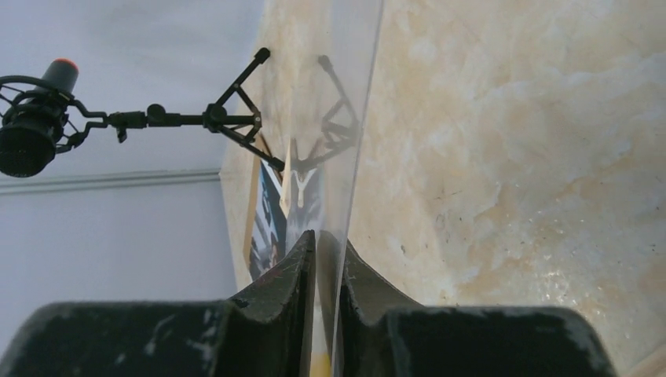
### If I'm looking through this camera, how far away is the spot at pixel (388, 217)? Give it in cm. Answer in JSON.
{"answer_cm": 25.8}

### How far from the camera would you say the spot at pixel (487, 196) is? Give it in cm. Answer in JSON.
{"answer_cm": 17.8}

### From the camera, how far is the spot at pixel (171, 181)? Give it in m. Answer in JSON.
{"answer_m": 0.958}

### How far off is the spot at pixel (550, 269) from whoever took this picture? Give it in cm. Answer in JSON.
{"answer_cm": 15.0}

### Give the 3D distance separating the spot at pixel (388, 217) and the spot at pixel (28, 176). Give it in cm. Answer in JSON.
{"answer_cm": 36.7}

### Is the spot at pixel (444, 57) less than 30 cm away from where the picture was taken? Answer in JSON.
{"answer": true}

